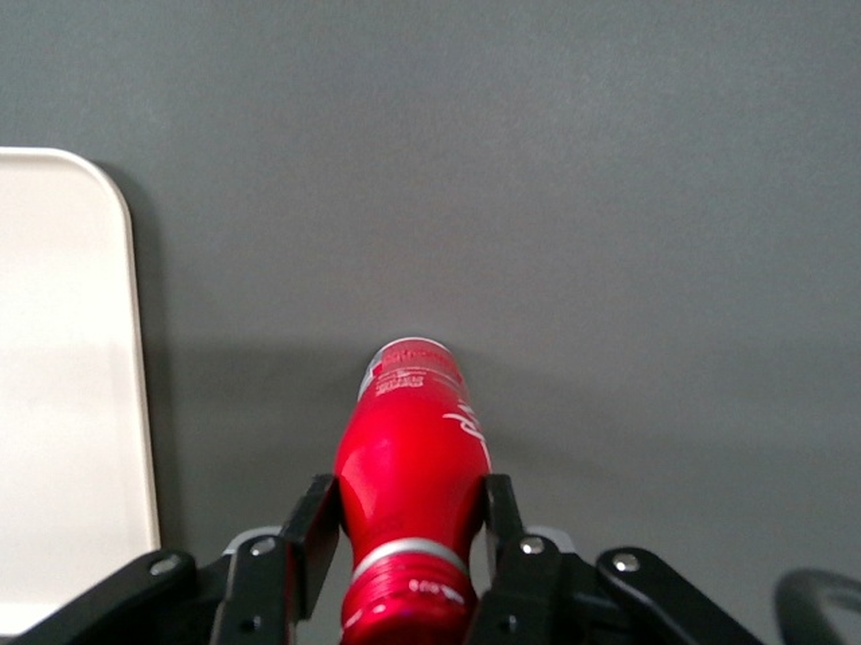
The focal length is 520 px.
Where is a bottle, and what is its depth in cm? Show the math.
Location: (410, 462)
Edges: (341, 491), (480, 491)
Size in the image = 480 - 341 = 139 px
Physical size ≈ 3.8 cm
Distance = focal length * physical size / size in the image = 520 * 3.8 / 139 = 14.2 cm
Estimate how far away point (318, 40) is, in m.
0.246
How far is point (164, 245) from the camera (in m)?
0.263
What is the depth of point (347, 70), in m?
0.249
